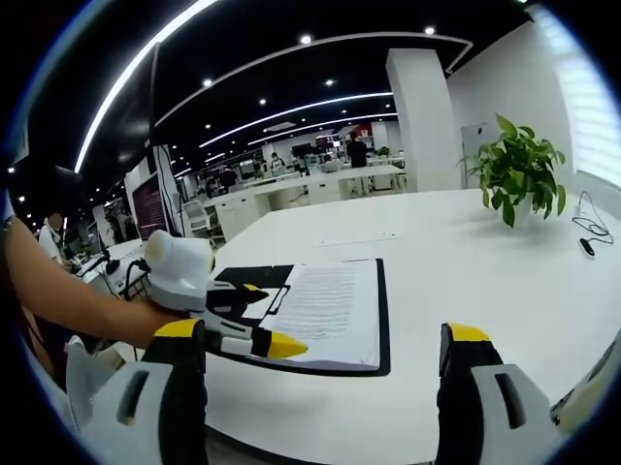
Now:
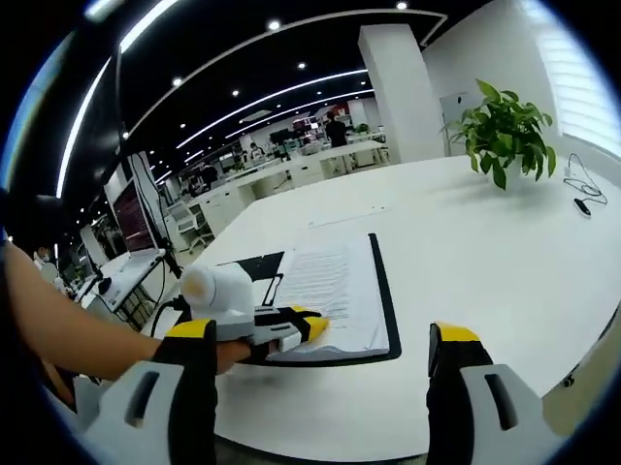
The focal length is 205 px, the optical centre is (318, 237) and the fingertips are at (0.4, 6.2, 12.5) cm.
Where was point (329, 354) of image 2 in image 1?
[326, 364]
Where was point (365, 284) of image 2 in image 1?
[366, 304]
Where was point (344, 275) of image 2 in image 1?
[348, 294]
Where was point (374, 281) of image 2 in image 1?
[375, 302]
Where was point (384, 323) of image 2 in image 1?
[379, 342]
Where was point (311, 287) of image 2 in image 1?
[316, 300]
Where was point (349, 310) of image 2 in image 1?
[349, 326]
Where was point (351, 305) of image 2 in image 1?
[351, 322]
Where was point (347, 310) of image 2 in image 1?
[347, 326]
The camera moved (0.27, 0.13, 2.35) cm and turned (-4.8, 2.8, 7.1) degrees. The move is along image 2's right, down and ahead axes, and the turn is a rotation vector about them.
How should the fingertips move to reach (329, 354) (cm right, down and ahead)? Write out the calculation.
Same point in image 1: (326, 364)
Lens distortion: too large to triangulate
Depth by eye ~ 23.2 cm
Right of the camera ~ 1.4 cm
Down from the camera ~ 15.0 cm
Offset = (right, down, depth) - fingertips = (1.4, 15.0, 23.2) - (0.4, 6.2, 12.5) = (1.0, 8.8, 10.7) cm
Would closing now pinch that exact spot? no
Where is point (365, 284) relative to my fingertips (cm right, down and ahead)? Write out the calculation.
Same point in image 1: (366, 304)
Lens distortion: small
Corrected for the turn = (366, 304) rotated by (4.8, -2.8, -7.1) degrees = (361, 279)
Disparity in y = 279 - 284 = -5 px, too small to triangulate
Depth by eye ~ 32.8 cm
Right of the camera ~ 7.7 cm
Down from the camera ~ 7.8 cm
Offset = (right, down, depth) - fingertips = (7.7, 7.8, 32.8) - (0.4, 6.2, 12.5) = (7.3, 1.6, 20.3) cm
Would closing now pinch that exact spot? no
